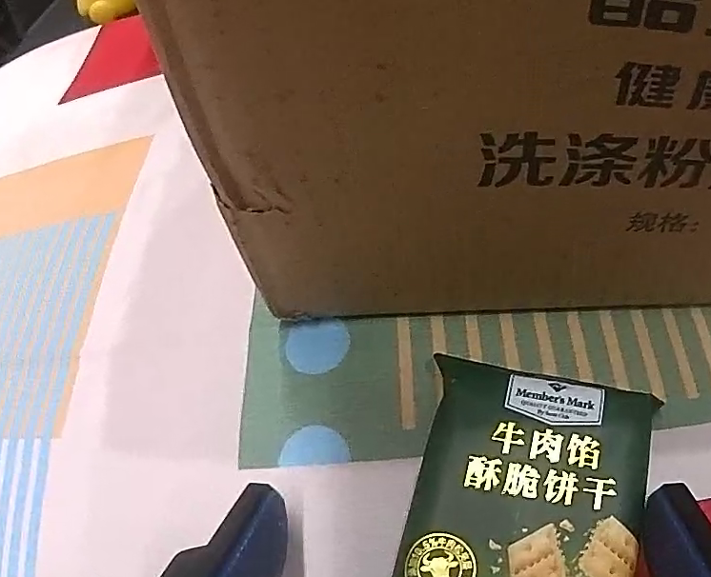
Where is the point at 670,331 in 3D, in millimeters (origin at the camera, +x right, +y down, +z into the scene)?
(78, 10, 131)

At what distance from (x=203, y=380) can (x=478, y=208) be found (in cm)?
8.3

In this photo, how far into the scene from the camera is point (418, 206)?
110 millimetres

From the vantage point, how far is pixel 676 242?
0.111 m

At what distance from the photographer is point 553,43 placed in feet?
0.253

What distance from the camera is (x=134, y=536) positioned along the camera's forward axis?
0.126m

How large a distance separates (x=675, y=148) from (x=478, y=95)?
0.037 metres

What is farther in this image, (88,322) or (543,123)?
(88,322)

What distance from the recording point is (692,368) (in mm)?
124

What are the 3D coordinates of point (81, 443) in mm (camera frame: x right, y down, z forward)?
(-76, 39, 143)

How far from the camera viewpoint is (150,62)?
0.867 feet

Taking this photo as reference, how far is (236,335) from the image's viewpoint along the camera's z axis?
155mm

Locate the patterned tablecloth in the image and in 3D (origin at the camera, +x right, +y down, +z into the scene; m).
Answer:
(23,311), at (-0.115, 0.005, 0.178)

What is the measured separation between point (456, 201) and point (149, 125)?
167 mm

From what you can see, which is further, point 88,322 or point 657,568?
point 88,322

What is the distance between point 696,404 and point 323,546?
0.302 ft

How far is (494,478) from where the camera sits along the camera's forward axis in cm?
10.7

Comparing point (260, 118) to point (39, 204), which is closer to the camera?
point (260, 118)
